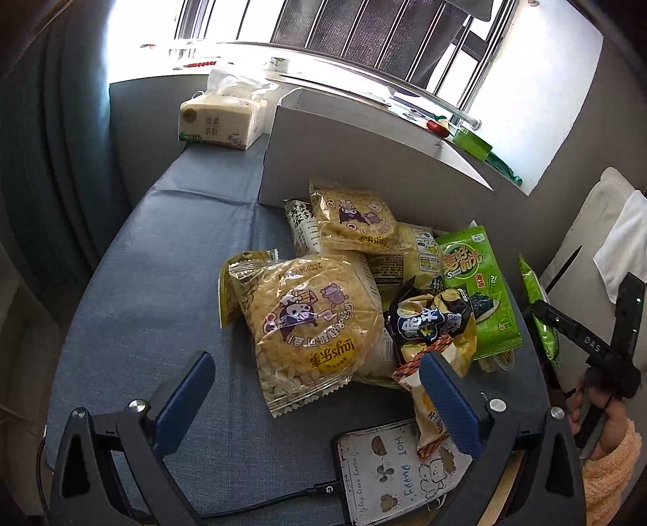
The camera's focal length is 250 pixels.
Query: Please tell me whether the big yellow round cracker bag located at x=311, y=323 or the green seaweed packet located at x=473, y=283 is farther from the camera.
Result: Comparing the big yellow round cracker bag located at x=311, y=323 with the green seaweed packet located at x=473, y=283, the object at greater depth is the green seaweed packet.
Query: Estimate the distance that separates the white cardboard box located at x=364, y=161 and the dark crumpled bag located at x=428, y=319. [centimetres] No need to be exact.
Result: distance from the white cardboard box located at x=364, y=161 to the dark crumpled bag located at x=428, y=319 is roughly 17 cm
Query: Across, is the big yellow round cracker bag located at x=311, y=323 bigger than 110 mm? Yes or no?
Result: No
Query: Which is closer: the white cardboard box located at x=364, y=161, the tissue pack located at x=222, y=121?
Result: Between the white cardboard box located at x=364, y=161 and the tissue pack located at x=222, y=121, the one more in the foreground is the white cardboard box.
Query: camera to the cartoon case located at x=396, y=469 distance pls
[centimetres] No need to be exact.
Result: The cartoon case located at x=396, y=469 is at a depth of 13 cm.
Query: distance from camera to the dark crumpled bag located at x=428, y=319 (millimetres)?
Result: The dark crumpled bag located at x=428, y=319 is at a depth of 174 mm.
